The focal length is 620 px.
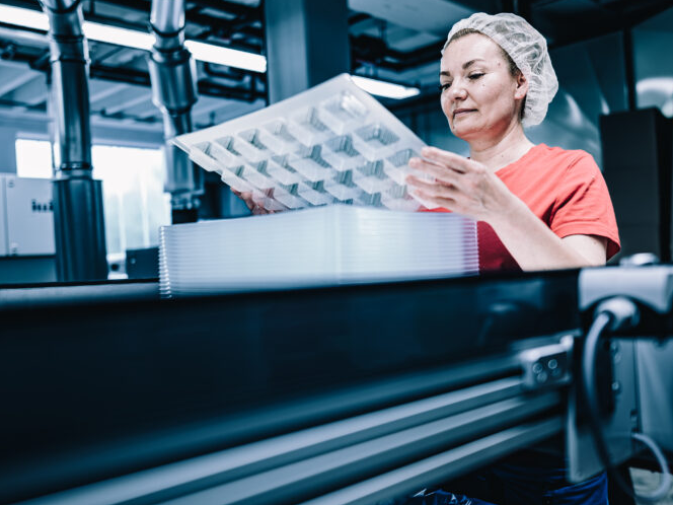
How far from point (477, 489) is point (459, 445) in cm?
94

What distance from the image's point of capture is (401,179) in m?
0.63

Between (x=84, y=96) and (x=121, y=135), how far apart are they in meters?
5.01

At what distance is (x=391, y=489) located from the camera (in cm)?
42

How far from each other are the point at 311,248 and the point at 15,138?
7.63m

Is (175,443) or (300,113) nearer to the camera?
(175,443)

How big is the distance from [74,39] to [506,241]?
2.79 m

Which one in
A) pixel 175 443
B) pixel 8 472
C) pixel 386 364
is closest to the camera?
pixel 8 472

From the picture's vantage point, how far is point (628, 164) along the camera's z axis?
3.81 m

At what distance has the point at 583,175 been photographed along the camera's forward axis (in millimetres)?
1000

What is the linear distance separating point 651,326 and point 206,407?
1.28 feet

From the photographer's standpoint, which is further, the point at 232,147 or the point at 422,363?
the point at 232,147

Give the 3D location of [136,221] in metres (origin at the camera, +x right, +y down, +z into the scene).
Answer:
(-2.59, -0.40, 8.08)

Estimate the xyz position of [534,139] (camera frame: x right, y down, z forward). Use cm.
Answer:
(156, -89, 485)

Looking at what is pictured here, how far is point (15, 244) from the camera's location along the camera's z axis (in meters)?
3.81

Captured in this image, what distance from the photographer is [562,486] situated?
1.18 metres

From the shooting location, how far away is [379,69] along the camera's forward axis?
240 inches

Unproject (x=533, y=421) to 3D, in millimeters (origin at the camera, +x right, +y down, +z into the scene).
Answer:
(168, 144, 528)

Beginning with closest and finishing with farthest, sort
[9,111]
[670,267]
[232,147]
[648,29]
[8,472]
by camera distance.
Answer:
1. [8,472]
2. [670,267]
3. [232,147]
4. [648,29]
5. [9,111]

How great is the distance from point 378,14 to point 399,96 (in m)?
0.61

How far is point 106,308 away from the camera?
27 centimetres

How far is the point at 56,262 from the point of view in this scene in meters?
3.05

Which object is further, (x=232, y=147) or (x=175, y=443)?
(x=232, y=147)
